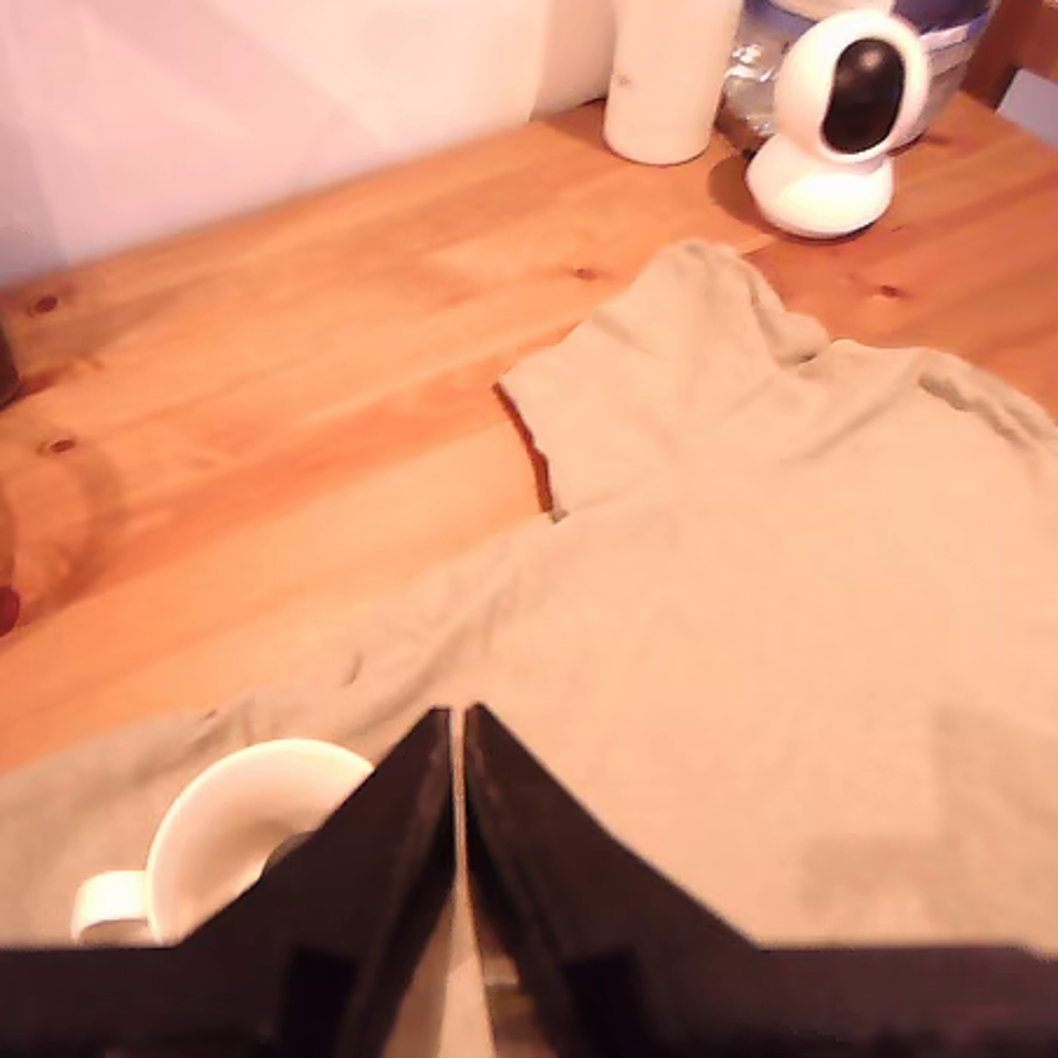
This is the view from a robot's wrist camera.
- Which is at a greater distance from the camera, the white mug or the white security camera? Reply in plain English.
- I'd go with the white security camera.
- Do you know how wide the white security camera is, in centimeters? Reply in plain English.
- Around 7.1 cm, I'd say.
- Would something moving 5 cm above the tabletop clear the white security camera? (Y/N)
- N.
